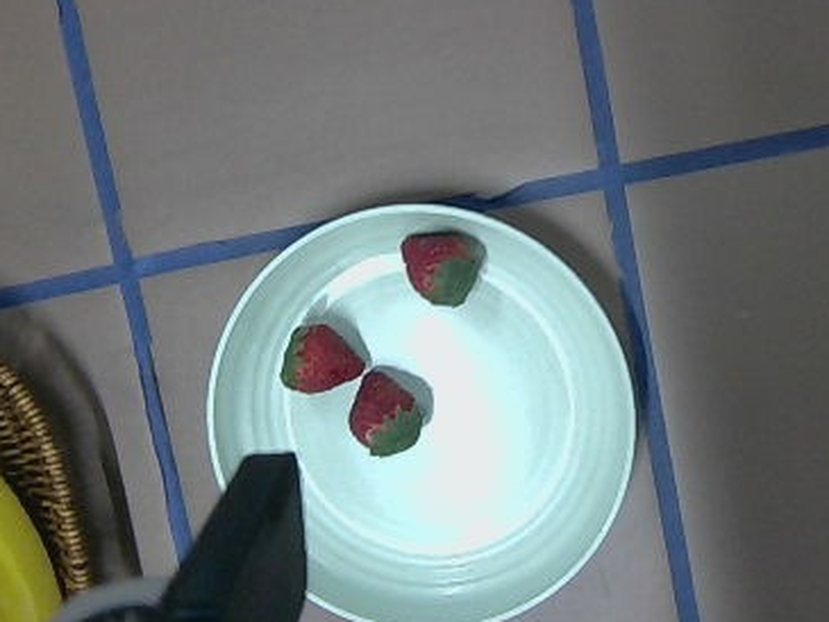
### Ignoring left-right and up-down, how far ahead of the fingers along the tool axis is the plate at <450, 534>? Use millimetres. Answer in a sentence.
In the gripper's forward direction, the gap from the tips to the plate at <450, 534> measures 313 millimetres.

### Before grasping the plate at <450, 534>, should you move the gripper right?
no

